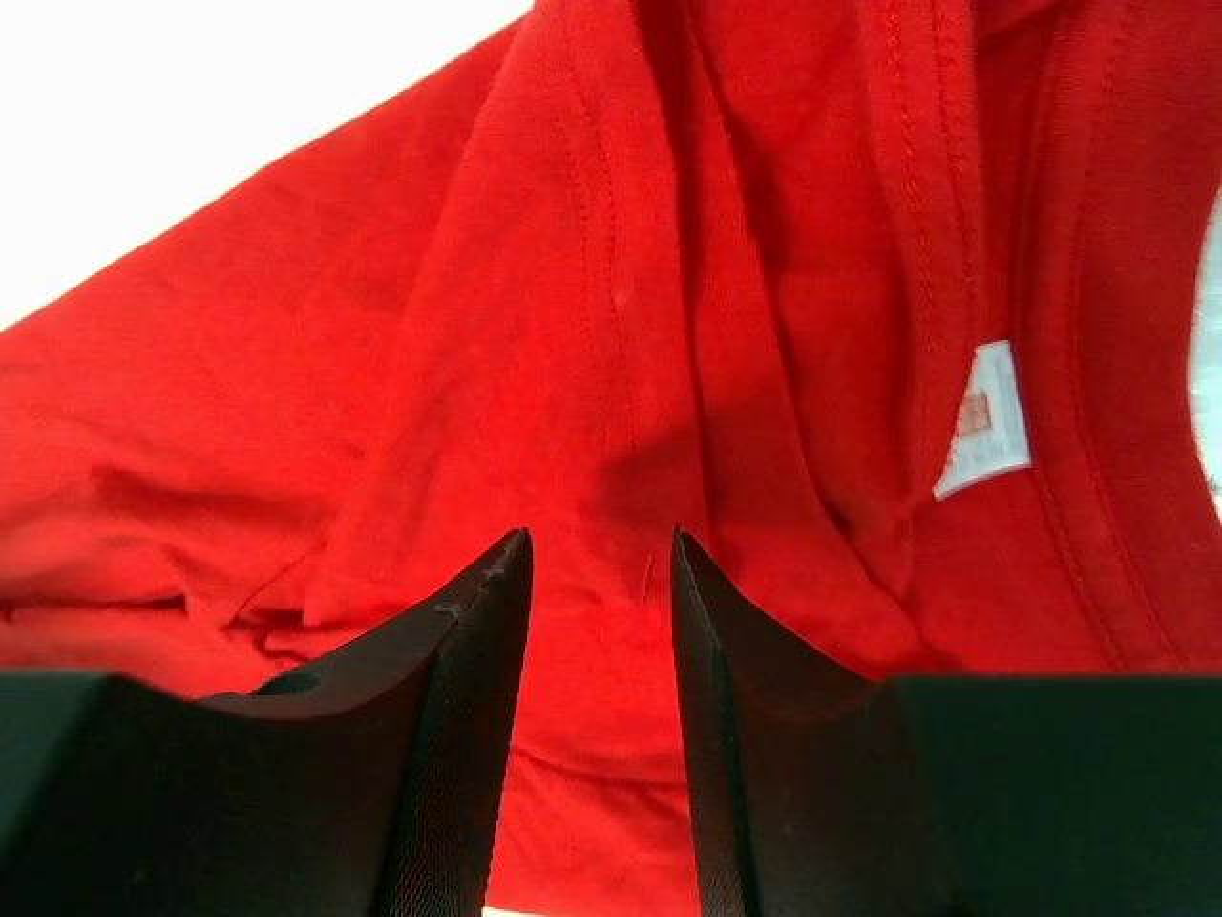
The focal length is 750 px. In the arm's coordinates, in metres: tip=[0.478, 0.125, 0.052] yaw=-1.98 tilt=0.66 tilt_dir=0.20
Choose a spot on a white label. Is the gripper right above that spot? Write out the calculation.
White label: pixel (990, 430)
Where the gripper would land: (651, 499)
Error right in the picture ≈ 0.068 m
Error up in the picture ≈ 0.023 m
Picture right, in the arm's axes = (cos(yaw), sin(yaw)) = (cos(-1.98), sin(-1.98)) = (-0.398, -0.917)
Picture up, in the arm's axes = (-sin(yaw), cos(yaw)) = (0.917, -0.398)
Move = error right * picture right + error up * picture up = 0.068 * (-0.398, -0.917) + 0.023 * (0.917, -0.398) = (-0.006, -0.072) m
New position = tip + move = (0.478, 0.125) + (-0.006, -0.072) = (0.472, 0.053) m
Distance to move = sqrt((-0.006)^2 + (-0.072)^2) = 0.072 m
Lined up (within 0.02 m)? 0.072 >= 0.02, so no
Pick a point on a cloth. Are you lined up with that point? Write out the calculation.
Cloth: pixel (669, 262)
Where the gripper would land: (651, 499)
Error right in the picture ≈ 0.004 m
Error up in the picture ≈ 0.054 m
Picture right, in the arm's axes = (cos(yaw), sin(yaw)) = (cos(-1.98), sin(-1.98)) = (-0.398, -0.917)
Picture up, in the arm's axes = (-sin(yaw), cos(yaw)) = (0.917, -0.398)
Move = error right * picture right + error up * picture up = 0.004 * (-0.398, -0.917) + 0.054 * (0.917, -0.398) = (0.048, -0.025) m
New position = tip + move = (0.478, 0.125) + (0.048, -0.025) = (0.526, 0.100) m
Distance to move = sqrt(0.048^2 + (-0.025)^2) = 0.054 m
Lined up (within 0.02 m)? 0.054 >= 0.02, so no
